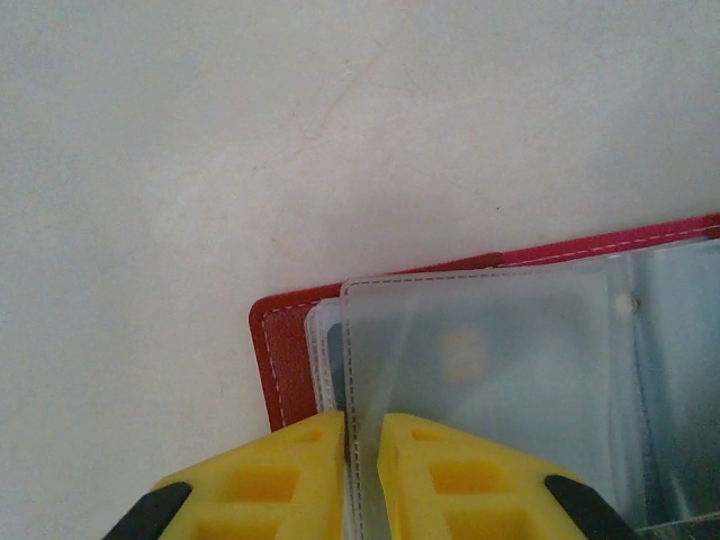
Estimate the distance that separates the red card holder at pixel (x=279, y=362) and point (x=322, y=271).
Roughly 2.3 cm
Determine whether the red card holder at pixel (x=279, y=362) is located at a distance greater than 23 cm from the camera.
Nope
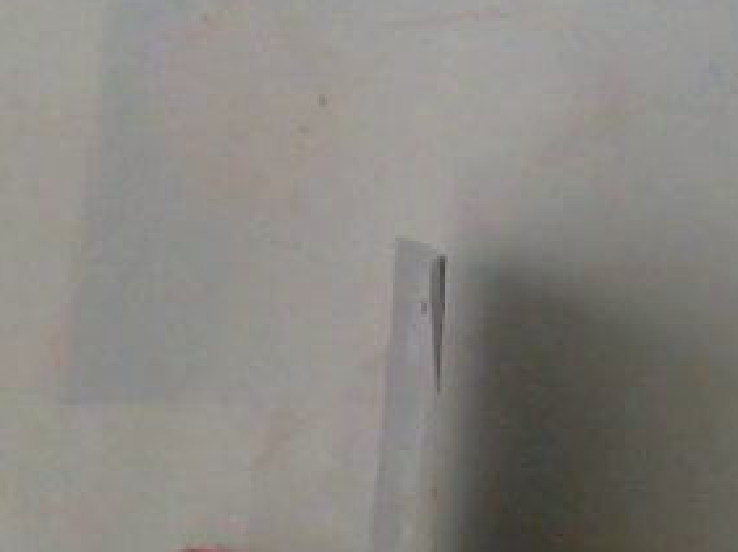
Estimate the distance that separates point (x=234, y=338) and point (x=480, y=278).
Roughly 7.3 cm
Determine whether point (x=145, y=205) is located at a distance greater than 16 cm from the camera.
Yep
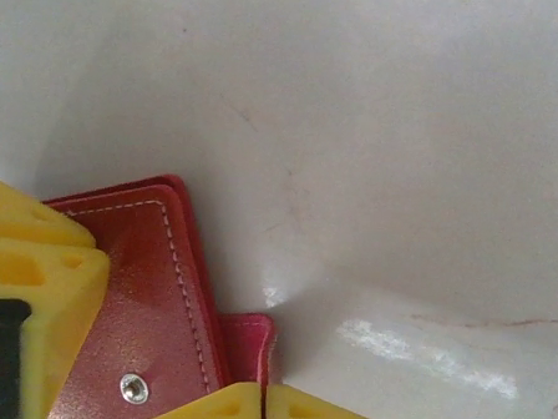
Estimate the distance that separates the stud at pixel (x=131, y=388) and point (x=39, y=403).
Roughly 3.9 cm
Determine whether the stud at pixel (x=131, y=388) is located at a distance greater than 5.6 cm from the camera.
Yep
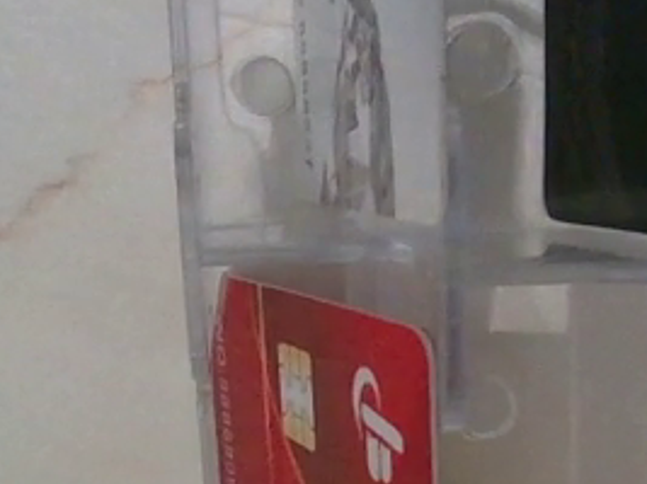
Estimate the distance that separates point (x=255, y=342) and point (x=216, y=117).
Roughly 3.5 cm
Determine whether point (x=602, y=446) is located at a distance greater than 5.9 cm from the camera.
Yep
